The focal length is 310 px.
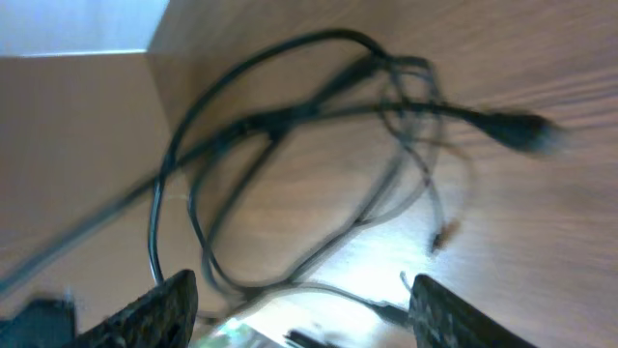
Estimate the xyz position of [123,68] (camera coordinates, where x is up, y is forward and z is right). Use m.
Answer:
(0.281, 0.834, -0.492)

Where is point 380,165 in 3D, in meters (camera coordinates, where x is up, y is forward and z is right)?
(0.008, 0.355, 0.085)

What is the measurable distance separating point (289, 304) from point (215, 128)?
0.392m

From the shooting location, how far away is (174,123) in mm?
850

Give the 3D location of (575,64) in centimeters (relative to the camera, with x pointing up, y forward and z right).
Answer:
(7.2, 20.7, 17.9)

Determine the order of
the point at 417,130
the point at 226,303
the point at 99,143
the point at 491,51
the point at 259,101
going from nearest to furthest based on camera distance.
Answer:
the point at 491,51 < the point at 417,130 < the point at 259,101 < the point at 99,143 < the point at 226,303

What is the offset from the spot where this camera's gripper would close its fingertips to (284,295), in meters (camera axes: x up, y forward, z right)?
(-0.214, 0.543, -0.044)

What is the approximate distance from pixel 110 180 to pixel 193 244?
27.6 centimetres

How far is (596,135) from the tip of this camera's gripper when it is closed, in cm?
23.4

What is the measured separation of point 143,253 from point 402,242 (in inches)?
28.30

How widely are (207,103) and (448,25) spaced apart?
0.514m

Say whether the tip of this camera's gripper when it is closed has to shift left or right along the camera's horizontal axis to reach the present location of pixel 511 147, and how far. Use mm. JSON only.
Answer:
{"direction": "right", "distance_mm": 165}

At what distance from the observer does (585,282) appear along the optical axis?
23.7cm

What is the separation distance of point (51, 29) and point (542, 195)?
0.898 metres

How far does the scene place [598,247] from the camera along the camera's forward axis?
0.225 metres

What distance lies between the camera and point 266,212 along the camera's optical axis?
59.3 cm

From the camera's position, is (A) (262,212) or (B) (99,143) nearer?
(A) (262,212)

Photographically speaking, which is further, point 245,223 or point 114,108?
point 114,108

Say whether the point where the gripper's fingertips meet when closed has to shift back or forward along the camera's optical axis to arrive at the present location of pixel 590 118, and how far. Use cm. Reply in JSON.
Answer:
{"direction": "forward", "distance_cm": 11.4}

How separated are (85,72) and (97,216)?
0.363 metres

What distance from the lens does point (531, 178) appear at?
24.5cm

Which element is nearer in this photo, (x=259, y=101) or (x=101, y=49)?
(x=259, y=101)

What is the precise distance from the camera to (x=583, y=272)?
0.236m

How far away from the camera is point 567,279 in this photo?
0.806 feet

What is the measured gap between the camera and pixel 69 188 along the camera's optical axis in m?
0.738

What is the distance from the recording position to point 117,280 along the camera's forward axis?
77.9 cm

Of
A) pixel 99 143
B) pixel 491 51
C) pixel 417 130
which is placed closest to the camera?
pixel 491 51
